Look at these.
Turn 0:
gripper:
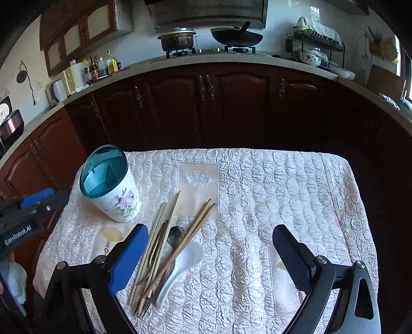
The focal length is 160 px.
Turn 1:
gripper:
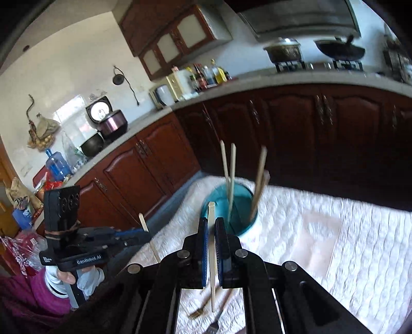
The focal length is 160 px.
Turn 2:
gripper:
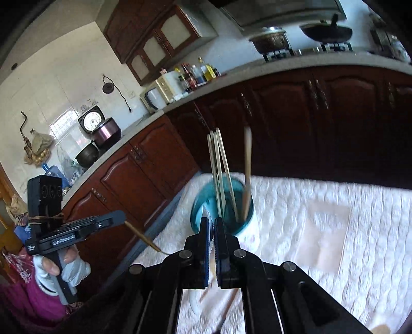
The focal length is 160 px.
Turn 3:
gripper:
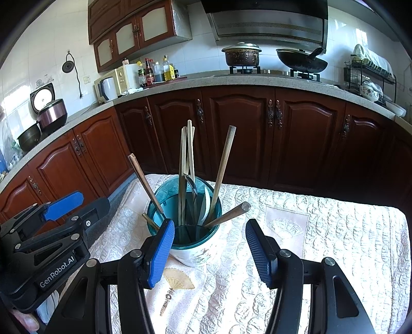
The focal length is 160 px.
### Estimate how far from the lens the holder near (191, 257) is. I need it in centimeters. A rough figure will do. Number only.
23

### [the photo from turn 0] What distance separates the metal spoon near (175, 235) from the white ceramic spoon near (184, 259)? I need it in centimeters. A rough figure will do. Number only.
5

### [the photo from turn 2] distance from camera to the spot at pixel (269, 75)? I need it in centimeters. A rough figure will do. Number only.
61

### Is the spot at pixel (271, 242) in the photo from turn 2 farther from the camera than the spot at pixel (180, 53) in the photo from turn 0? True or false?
False

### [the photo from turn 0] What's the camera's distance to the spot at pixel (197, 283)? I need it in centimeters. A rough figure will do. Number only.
23

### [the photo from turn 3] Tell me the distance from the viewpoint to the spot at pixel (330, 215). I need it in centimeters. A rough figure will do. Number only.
27

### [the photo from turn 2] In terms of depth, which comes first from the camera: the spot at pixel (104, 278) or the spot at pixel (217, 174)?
spot at pixel (217, 174)

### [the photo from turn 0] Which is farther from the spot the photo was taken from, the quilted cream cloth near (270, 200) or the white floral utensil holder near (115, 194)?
quilted cream cloth

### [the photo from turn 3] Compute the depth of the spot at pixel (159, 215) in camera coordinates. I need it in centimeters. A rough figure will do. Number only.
26

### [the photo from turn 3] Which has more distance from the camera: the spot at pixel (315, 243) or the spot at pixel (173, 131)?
spot at pixel (173, 131)

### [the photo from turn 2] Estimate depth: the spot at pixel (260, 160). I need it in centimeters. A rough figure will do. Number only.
109

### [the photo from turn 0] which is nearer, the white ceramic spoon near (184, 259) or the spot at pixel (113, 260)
spot at pixel (113, 260)

